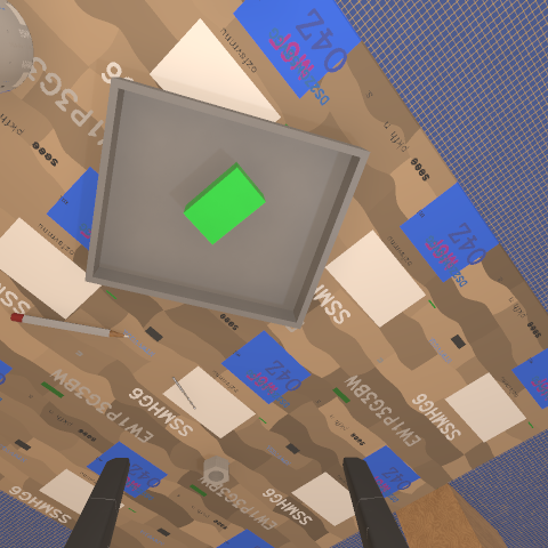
Query: Based on the hand-eye camera, up or down to aim at the tray @ 184,163?
Result: up
Query: Based on the hand-eye camera, up or down to aim at the block @ 224,203?
Result: up
Query: how much further forward from fingertips to the block @ 224,203
I need it in cm.
Result: 26.9
Query: Is the drill bit @ 183,392 further left than the gripper is?
Result: yes
Query: fingertips to the tray @ 184,163, forward component along the tool axis only in cm?
Result: 29.4
Query: How far must I push the gripper forward so the fingertips line up with the drill bit @ 183,392 in cm?
Result: 29.9
Query: Estimate the left/right move needed to align the gripper with the tray @ 184,163. I need it in cm. Positive means left.
Result: 4.7
